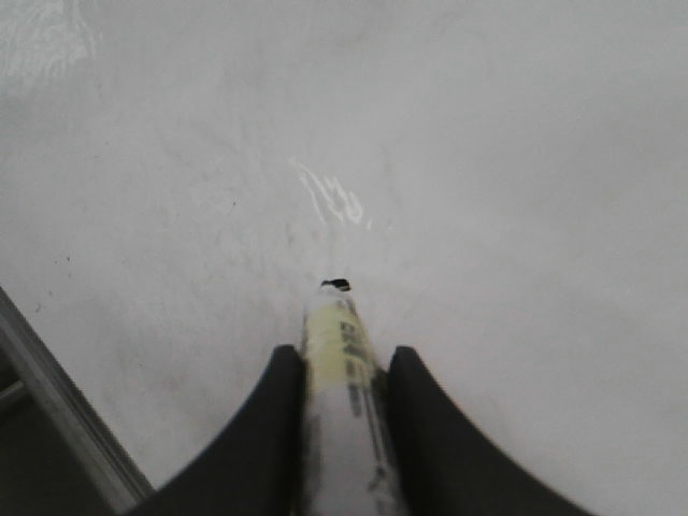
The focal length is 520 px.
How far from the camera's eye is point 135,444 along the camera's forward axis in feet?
0.712

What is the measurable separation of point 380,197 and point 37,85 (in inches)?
8.29

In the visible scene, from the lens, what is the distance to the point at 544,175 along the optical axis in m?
0.151

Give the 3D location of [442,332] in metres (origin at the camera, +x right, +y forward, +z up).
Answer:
(0.029, 0.161, -0.026)

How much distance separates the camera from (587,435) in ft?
0.460

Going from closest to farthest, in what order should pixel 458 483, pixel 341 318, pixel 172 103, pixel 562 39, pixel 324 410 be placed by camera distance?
pixel 458 483
pixel 324 410
pixel 341 318
pixel 562 39
pixel 172 103

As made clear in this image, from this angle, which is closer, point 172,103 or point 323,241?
point 323,241

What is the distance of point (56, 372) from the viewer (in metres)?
0.245

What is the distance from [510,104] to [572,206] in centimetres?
3.6

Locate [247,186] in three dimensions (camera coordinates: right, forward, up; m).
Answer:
(-0.039, 0.202, 0.023)

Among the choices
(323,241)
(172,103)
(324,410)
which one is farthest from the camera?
(172,103)

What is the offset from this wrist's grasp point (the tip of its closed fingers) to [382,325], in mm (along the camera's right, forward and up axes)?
(10, 53, 6)

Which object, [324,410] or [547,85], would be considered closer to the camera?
[324,410]

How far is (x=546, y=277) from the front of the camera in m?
0.148

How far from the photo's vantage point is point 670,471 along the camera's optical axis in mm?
131

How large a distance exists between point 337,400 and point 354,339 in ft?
0.077

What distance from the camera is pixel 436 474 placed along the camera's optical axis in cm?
6.9

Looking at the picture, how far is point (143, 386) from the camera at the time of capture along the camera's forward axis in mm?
219

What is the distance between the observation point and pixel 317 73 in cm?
19.0

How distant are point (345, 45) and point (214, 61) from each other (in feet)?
0.202

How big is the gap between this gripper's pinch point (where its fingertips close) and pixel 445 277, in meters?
0.058

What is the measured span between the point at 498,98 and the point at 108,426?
202mm

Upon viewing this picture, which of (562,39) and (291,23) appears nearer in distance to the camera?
(562,39)

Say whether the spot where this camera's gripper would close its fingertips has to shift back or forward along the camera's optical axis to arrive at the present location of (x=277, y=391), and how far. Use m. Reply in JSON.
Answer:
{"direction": "back", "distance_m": 0.024}

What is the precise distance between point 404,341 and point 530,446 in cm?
4.6

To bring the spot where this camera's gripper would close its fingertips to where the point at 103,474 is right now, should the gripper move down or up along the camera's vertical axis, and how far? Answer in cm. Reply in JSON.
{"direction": "down", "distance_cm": 6.2}

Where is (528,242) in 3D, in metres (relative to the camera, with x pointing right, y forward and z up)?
(0.051, 0.151, 0.001)
